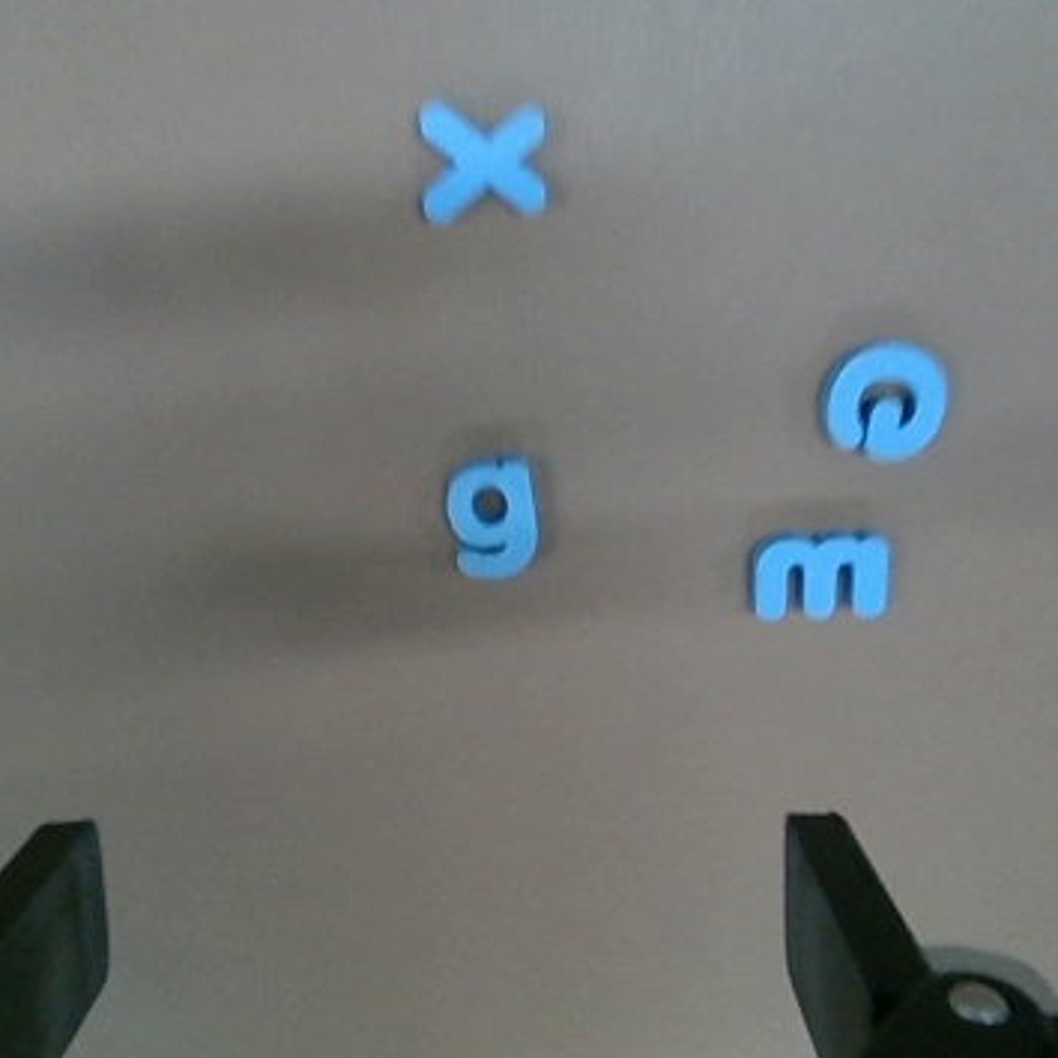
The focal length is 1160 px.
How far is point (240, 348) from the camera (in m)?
0.309
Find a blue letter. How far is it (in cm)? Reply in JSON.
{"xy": [494, 500], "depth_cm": 32.1}
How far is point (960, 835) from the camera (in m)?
0.349
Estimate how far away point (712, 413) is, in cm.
31.3
